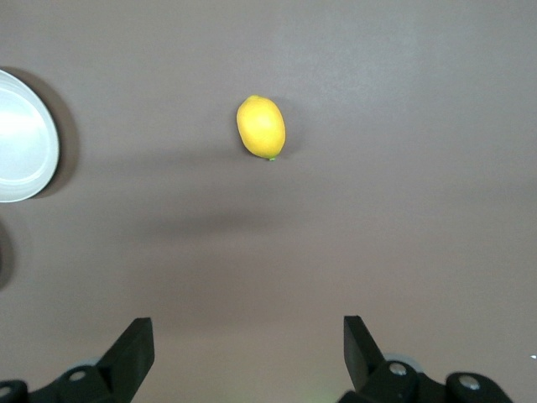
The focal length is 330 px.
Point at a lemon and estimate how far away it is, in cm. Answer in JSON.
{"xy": [260, 121], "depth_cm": 42.8}
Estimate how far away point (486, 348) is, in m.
0.573
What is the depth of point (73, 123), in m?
0.493
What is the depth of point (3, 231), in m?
0.546
